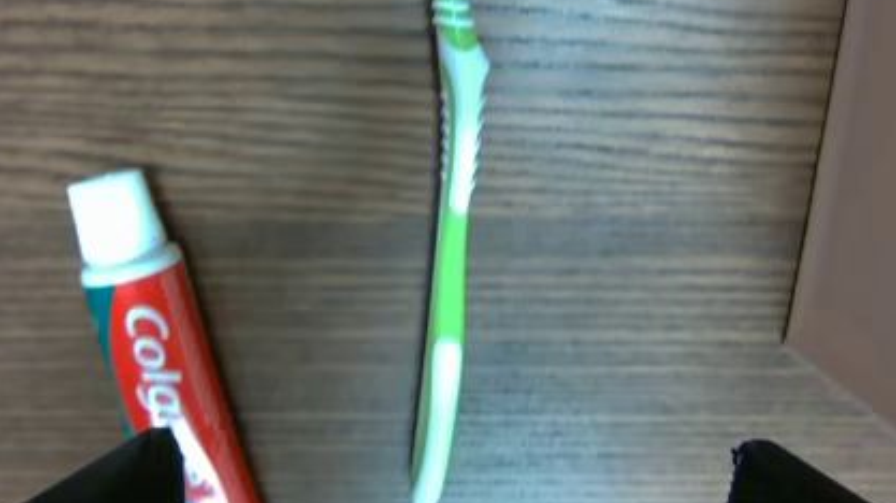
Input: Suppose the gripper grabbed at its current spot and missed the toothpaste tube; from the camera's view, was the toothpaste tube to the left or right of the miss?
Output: Left.
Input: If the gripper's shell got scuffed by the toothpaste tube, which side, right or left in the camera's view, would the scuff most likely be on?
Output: Left.
